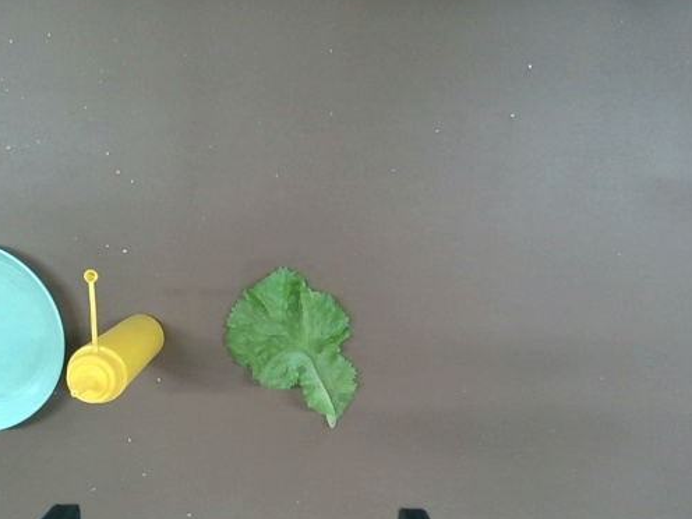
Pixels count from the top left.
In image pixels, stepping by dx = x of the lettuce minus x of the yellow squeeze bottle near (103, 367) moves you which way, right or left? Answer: right
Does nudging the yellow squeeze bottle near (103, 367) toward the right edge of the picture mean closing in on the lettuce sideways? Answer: yes
